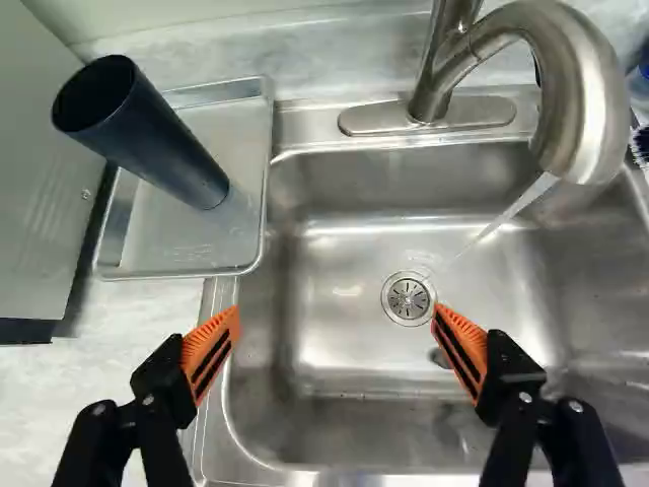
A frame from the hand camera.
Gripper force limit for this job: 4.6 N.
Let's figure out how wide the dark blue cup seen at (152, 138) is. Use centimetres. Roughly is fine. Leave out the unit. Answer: 8
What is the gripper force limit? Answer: The gripper force limit is 4.6 N.
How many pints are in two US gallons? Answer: There are 16 US pints in two US gallons.
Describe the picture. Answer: Two black gripper fingers with orange tips reach over a metal basin with running water, beside a dark cup on a tray.
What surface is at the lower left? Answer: It is a pale, marbled countertop.
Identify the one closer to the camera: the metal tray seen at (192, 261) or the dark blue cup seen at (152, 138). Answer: dark blue cup
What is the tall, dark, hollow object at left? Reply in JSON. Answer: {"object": "cup"}
